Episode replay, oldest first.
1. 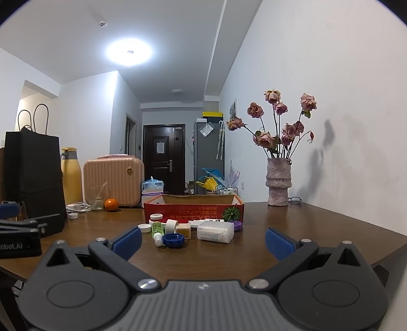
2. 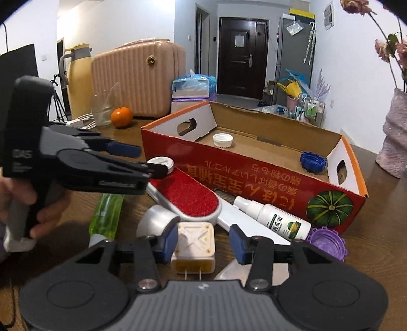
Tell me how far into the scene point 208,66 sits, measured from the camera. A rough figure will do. 3.68 metres
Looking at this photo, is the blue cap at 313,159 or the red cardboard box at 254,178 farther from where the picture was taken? The blue cap
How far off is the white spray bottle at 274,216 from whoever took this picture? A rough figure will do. 0.20 metres
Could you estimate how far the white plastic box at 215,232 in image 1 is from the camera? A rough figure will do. 0.46 metres
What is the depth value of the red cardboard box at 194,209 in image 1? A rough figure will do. 0.61 metres
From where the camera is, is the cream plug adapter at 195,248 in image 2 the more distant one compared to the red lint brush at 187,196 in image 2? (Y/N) N
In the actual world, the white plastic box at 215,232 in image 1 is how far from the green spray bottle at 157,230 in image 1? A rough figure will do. 0.15 metres
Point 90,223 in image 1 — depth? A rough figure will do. 0.57 metres
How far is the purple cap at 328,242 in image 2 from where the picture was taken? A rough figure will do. 0.17 metres
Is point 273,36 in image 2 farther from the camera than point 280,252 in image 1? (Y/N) Y
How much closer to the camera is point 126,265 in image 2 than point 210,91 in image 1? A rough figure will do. 3.56 metres
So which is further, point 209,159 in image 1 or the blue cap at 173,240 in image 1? Point 209,159 in image 1
